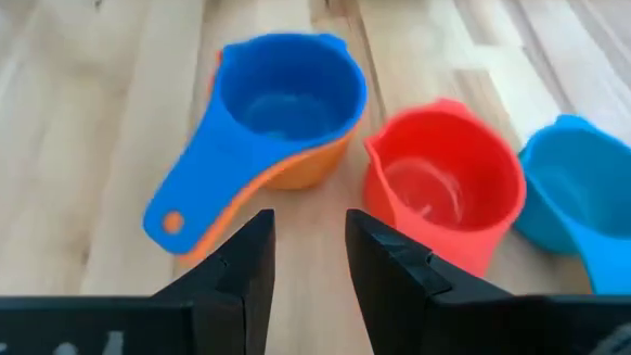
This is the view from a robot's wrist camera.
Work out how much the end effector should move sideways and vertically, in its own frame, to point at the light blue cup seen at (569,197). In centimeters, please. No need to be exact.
Move the gripper 16 centimeters to the right and 4 centimeters down.

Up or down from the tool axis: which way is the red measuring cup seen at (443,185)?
Go down.

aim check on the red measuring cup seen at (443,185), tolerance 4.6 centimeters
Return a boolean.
false

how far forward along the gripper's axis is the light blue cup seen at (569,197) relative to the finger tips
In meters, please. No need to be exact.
0.10 meters along the approach axis.

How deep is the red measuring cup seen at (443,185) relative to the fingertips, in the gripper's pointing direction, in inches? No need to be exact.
That'd be 4 inches.

